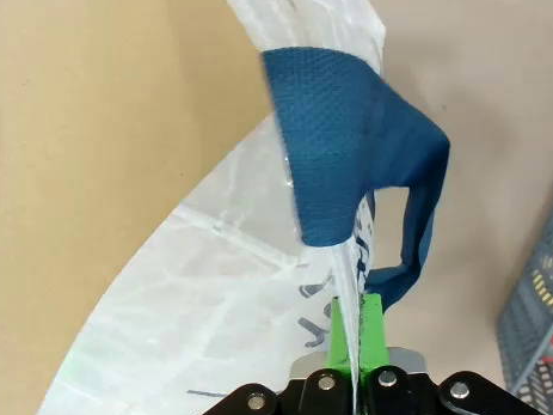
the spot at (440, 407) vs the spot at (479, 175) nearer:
The spot at (440, 407).
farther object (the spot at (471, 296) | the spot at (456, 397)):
The spot at (471, 296).
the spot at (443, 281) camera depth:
385mm.
